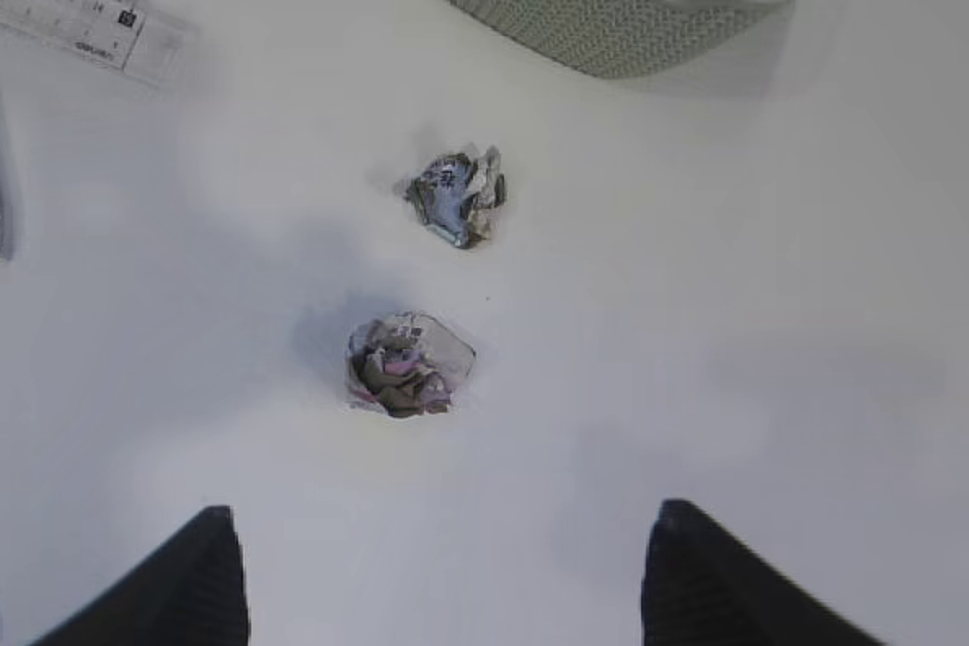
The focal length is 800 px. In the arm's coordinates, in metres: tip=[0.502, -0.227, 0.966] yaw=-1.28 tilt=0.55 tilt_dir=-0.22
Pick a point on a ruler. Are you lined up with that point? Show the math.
Ruler: pixel (108, 30)
Spot straight below the gripper: (288, 451)
Offset right in the picture ≈ -0.064 m
Offset up in the picture ≈ 0.154 m
Picture right, in the arm's axes = (cos(yaw), sin(yaw)) = (cos(-1.28), sin(-1.28)) = (0.287, -0.958)
Picture up, in the arm's axes = (-sin(yaw), cos(yaw)) = (0.958, 0.287)
Move = offset right × picture right + offset up × picture up = -0.064 × (0.287, -0.958) + 0.154 × (0.958, 0.287) = (0.129, 0.106) m
New position = tip + move = (0.502, -0.227) + (0.129, 0.106) = (0.631, -0.121) m
Length of the move = √(0.129² + 0.106²) = 0.167 m
Lined up (within 0.02 m)? 0.167 ≥ 0.02, so no
